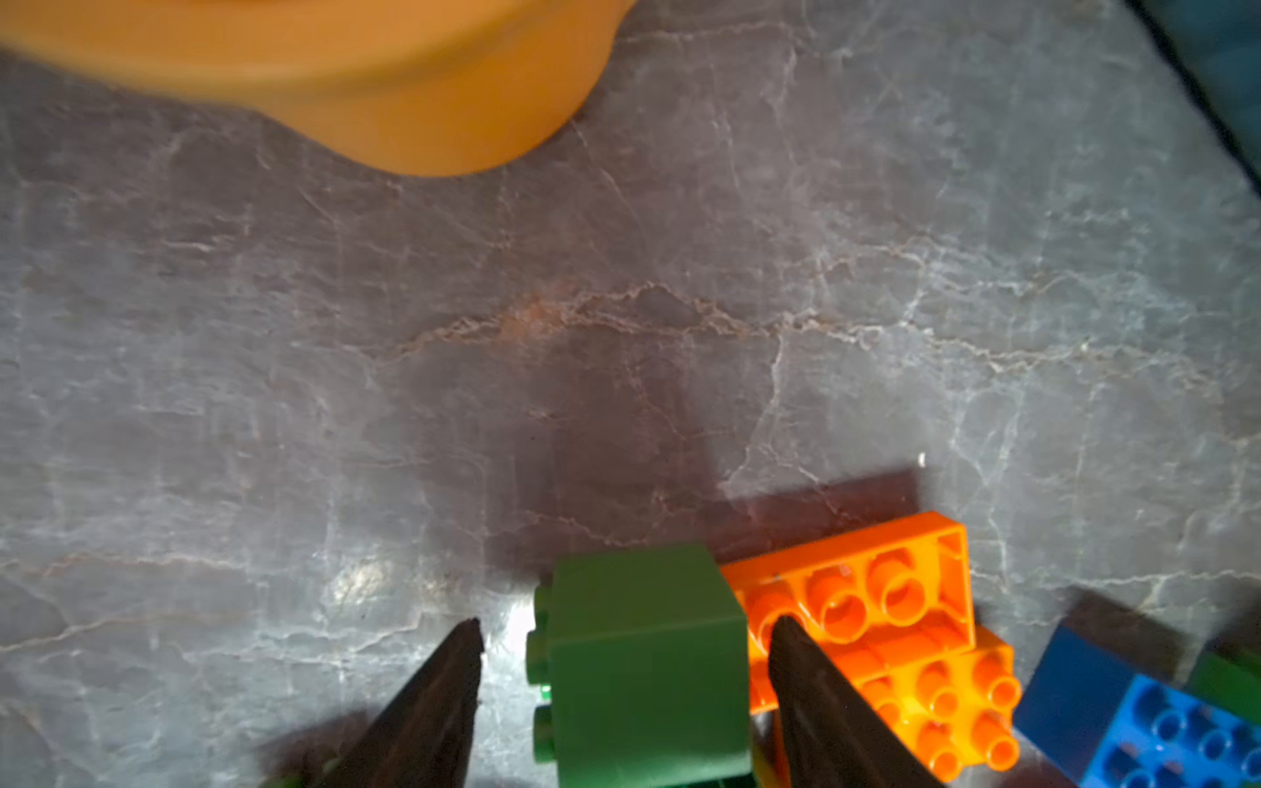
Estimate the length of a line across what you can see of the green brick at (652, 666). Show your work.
True span ~ 4.2 cm
Endpoints: (526, 670), (748, 664)
Apparent span = sqrt((748 - 526)**2 + (670 - 664)**2) = 222 px
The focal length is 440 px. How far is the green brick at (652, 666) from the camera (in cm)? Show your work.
Distance = focal length * true span / apparent span = 440 * 4.2 / 222 = 8.3 cm
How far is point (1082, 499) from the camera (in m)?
0.127
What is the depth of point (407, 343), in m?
0.103
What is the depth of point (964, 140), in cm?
11.1
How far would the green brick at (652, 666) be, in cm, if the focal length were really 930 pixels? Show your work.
Distance = focal length * true span / apparent span = 930 * 4.2 / 222 = 17.6 cm
